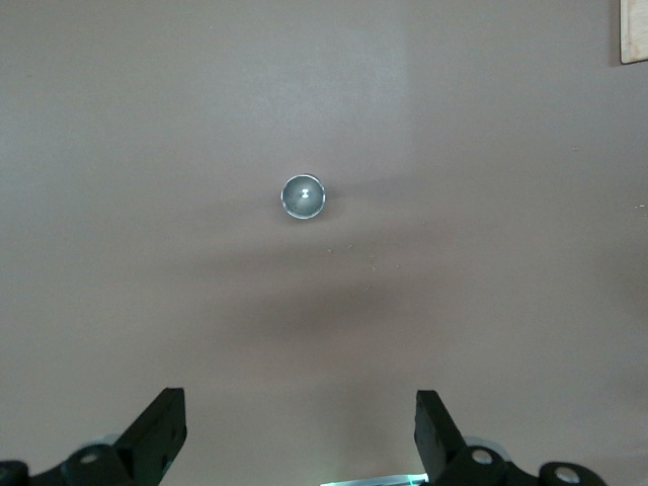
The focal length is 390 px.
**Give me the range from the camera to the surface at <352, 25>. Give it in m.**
Depth: 0.489 m.

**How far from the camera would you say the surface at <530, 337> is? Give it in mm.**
Somewhere near 602 mm.

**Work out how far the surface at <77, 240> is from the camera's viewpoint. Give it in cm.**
It's about 54.2 cm away.

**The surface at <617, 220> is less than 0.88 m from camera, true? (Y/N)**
Y

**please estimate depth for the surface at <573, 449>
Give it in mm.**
About 654 mm from the camera.

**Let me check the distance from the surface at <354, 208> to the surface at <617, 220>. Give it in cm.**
Straight line: 38.0 cm.

